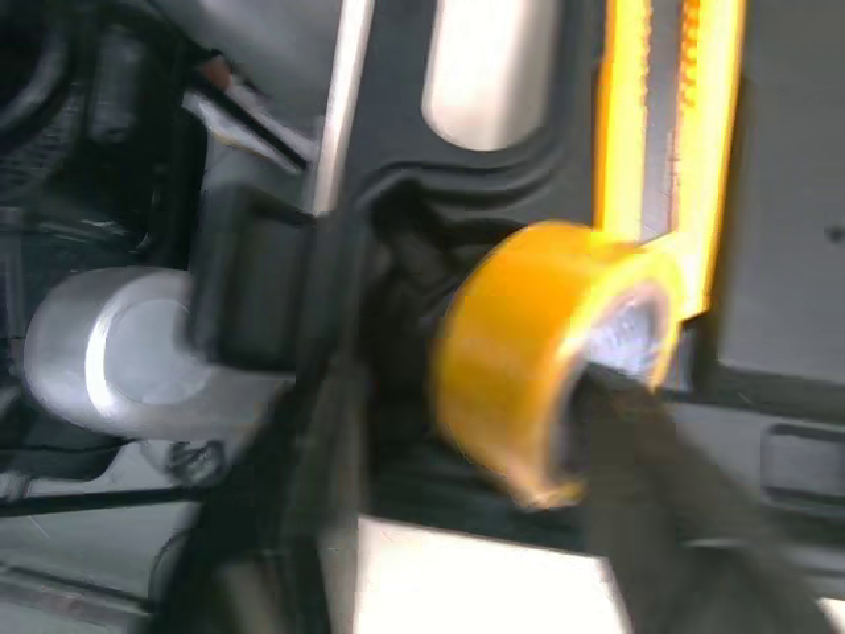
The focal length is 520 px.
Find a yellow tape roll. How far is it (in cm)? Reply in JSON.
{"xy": [561, 297], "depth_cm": 7.6}
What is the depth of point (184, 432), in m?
0.28
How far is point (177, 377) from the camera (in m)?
0.28
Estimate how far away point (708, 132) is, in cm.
10.5
